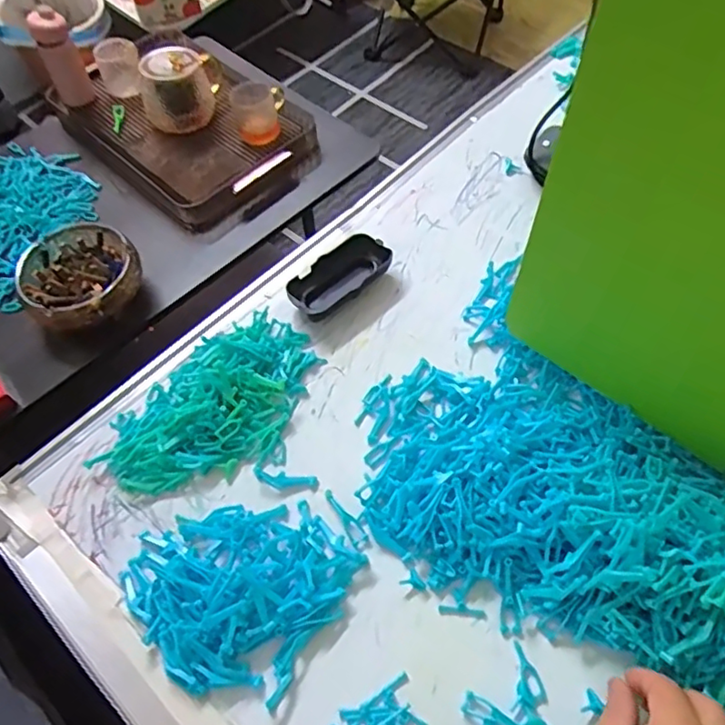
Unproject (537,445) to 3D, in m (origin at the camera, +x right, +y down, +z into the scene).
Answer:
(0.140, 0.067, 0.490)

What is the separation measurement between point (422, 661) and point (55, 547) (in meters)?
0.295

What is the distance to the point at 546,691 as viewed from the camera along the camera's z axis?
41.9 cm

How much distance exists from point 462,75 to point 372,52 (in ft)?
0.886

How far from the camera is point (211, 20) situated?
1.446m

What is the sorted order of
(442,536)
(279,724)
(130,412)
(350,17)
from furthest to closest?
(350,17) > (130,412) > (442,536) > (279,724)

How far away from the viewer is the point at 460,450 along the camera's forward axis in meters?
0.500

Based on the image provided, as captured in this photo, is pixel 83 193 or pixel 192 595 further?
pixel 83 193

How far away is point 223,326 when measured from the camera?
600 mm

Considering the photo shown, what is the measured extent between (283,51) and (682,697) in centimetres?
172.1

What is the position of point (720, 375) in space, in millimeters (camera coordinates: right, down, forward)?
(326, 12, 557)

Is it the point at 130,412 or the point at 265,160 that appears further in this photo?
the point at 265,160

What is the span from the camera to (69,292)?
73.5 centimetres

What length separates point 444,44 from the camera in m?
1.667

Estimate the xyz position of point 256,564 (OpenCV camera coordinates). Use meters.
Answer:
(-0.078, 0.150, 0.452)

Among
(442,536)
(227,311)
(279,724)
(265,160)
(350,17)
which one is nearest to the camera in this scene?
(279,724)

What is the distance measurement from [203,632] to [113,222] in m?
0.591

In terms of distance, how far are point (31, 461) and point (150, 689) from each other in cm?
22.3

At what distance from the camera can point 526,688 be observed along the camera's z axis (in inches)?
16.46

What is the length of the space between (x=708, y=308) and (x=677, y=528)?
0.803 feet

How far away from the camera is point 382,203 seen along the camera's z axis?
0.679 m

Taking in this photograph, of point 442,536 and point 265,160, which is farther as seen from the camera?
point 265,160

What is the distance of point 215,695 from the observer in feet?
1.383
